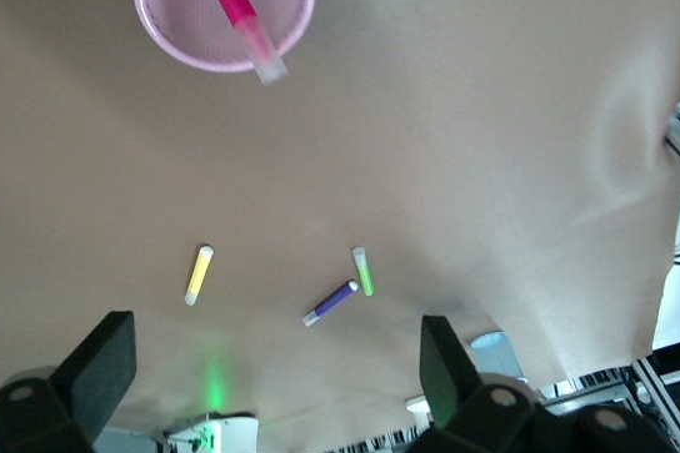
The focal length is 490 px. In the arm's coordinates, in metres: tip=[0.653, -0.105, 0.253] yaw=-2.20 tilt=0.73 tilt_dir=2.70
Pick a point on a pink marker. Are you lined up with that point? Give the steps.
Pink marker: at (261, 53)
Spot straight below the gripper: (239, 67)
Offset right in the image ~ 0.013 m
Offset up in the image ~ 0.014 m
Image right, in the arm's axes = (cos(yaw), sin(yaw)) = (cos(-2.20), sin(-2.20)) = (-0.589, -0.808)
Image up, in the arm's axes = (-sin(yaw), cos(yaw)) = (0.808, -0.589)
Move = offset right * image right + offset up * image up = 0.013 * (-0.589, -0.808) + 0.014 * (0.808, -0.589) = (0.004, -0.019) m
Goal = tip + move = (0.653, -0.105) + (0.004, -0.019) = (0.657, -0.124) m
Distance to move = sqrt(0.004**2 + (-0.019)**2) = 0.019 m
Lined up (within 0.02 m)? 0.019 < 0.02, so yes
